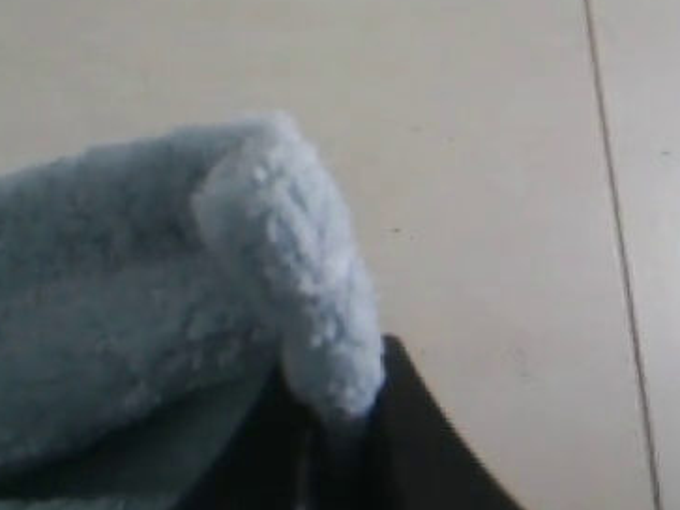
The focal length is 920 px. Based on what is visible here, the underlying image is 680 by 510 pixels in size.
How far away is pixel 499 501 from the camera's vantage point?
0.271ft

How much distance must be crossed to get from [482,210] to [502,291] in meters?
0.04

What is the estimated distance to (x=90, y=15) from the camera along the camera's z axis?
338 mm

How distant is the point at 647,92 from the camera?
18.30 inches

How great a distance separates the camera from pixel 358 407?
0.324ft

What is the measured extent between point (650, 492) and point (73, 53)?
323 mm

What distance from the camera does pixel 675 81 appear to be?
0.47 meters

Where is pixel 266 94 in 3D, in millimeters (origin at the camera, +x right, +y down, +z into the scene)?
(-30, -65, 370)

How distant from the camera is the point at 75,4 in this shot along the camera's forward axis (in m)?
0.34

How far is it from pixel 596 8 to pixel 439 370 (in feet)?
0.66

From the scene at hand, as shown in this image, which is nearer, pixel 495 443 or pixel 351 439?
pixel 351 439

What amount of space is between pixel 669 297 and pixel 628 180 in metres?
0.06

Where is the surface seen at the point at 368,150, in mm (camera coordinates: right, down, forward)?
(12, -44, 391)

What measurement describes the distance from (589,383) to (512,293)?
5.7cm

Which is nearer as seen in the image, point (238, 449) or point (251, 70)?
point (238, 449)

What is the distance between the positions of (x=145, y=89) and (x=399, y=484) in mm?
285

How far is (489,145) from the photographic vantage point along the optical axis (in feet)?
1.38

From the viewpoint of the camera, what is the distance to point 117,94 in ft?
1.12

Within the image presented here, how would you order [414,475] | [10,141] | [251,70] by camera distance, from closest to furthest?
[414,475]
[10,141]
[251,70]

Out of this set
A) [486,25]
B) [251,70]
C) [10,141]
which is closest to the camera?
[10,141]

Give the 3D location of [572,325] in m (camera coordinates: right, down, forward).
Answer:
(0.107, 0.032, 0.433)

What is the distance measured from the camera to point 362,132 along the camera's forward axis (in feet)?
1.28

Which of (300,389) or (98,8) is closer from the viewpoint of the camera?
(300,389)
